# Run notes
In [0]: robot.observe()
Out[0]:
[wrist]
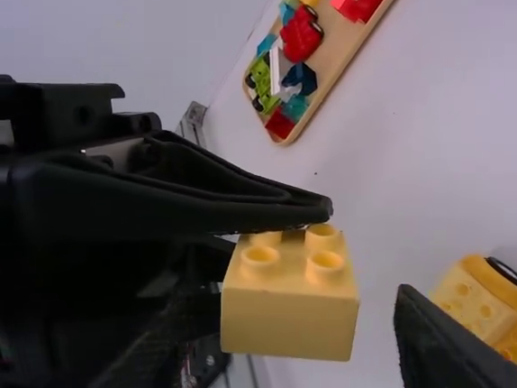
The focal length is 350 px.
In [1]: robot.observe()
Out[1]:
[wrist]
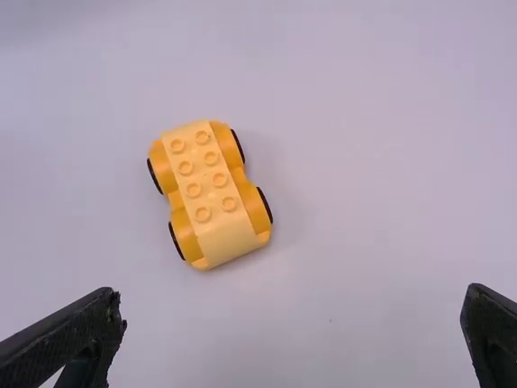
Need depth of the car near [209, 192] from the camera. 20.5 centimetres
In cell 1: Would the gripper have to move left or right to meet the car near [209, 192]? left
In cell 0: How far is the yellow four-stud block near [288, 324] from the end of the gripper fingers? 1.1 centimetres
